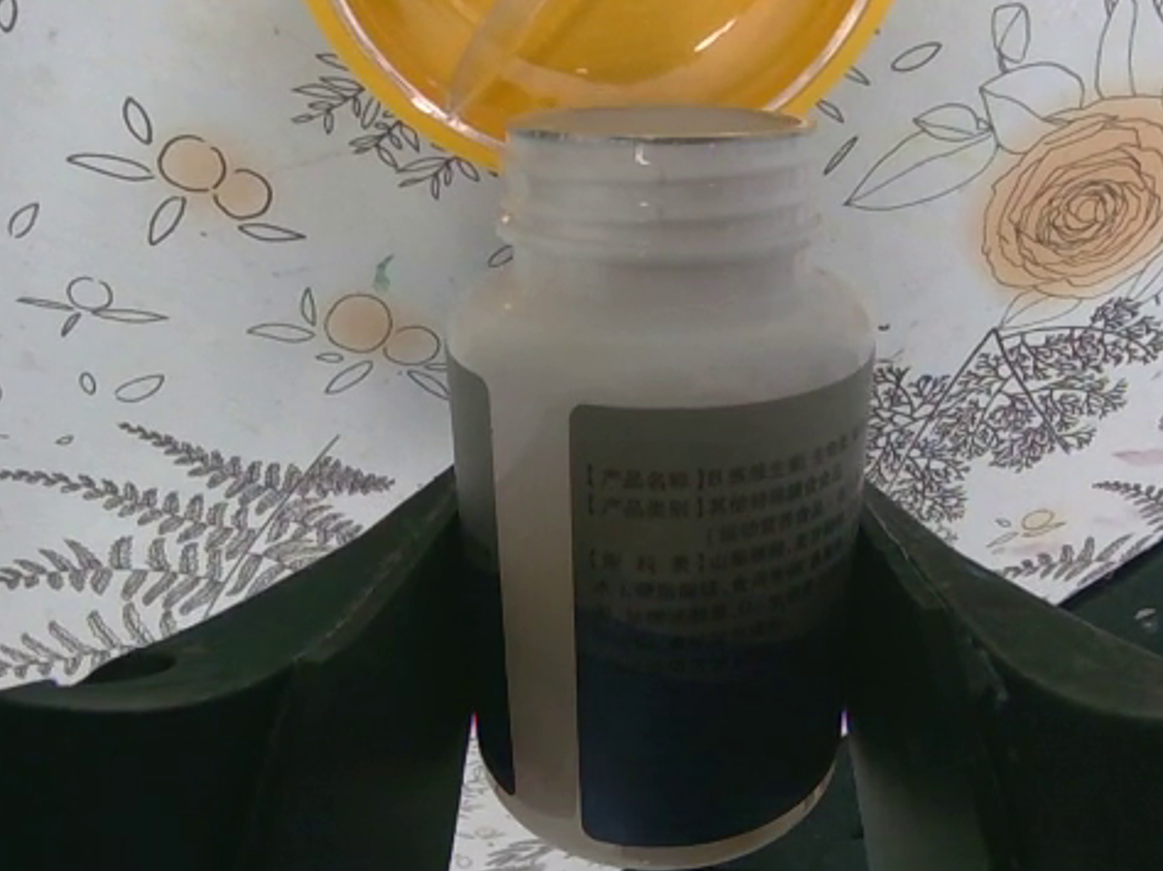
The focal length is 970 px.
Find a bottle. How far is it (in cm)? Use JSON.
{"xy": [658, 374], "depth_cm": 9.2}
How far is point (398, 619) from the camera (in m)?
0.096
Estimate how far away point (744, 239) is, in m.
0.095
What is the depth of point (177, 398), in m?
0.169
